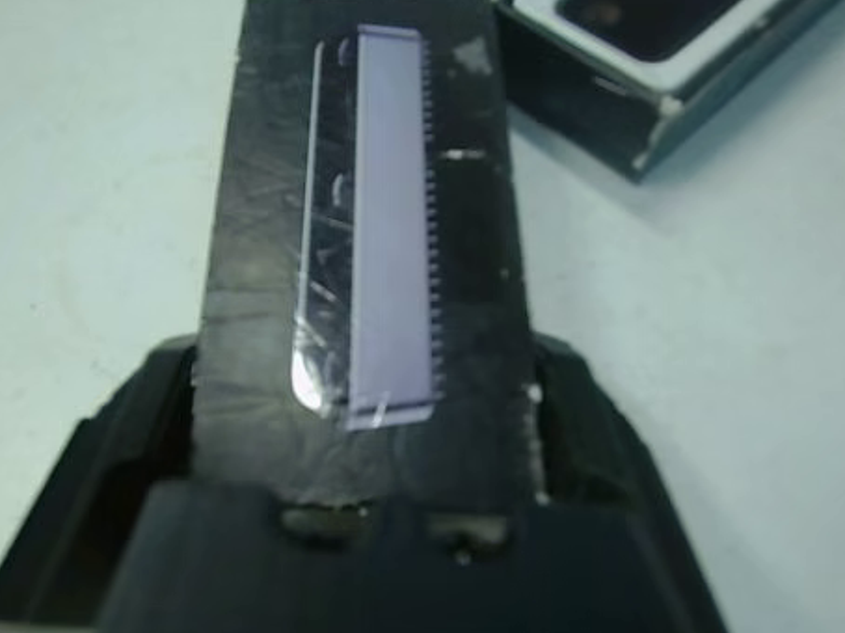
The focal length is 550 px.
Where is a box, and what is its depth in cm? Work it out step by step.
Pixel: (363, 354)
Opposite edges: (213, 252), (518, 252)
Size in the image = 518 - 213 = 305 px
Real size ≈ 5.4 cm
Depth = focal length * real size / size in the image = 550 * 5.4 / 305 = 9.7 cm
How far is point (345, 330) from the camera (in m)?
0.092
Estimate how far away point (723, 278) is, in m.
0.115
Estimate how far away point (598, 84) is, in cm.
11.4
